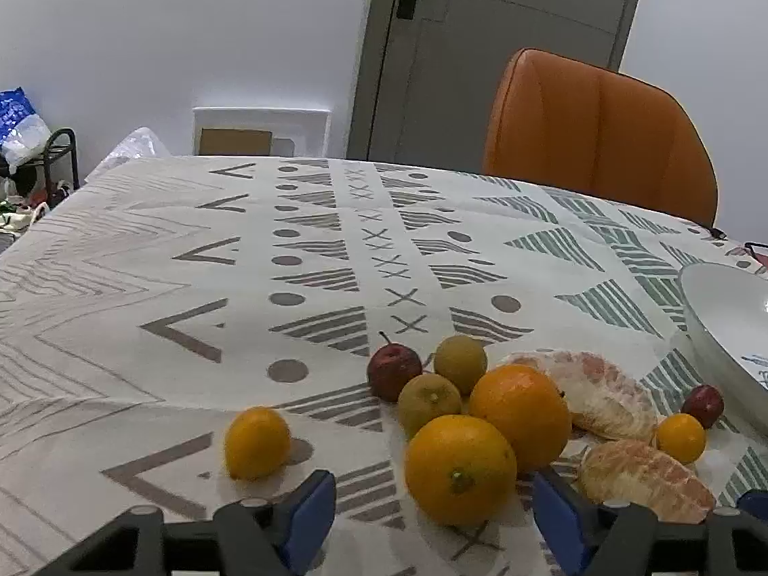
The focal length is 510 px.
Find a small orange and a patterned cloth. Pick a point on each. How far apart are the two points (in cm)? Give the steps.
Small orange: at (515, 398), depth ≈ 19.0 cm
Patterned cloth: at (82, 383), depth ≈ 18.5 cm
Difference across the image ≈ 18.9 cm
Depth difference = 19.0 - 18.5 = 0.5 cm
Straight-line distance = √(difference across the image² + depth difference²) = √(18.9² + 0.5²) = 18.9 cm
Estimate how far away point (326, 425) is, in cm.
20.6
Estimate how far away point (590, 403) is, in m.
0.232
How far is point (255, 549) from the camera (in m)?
0.080
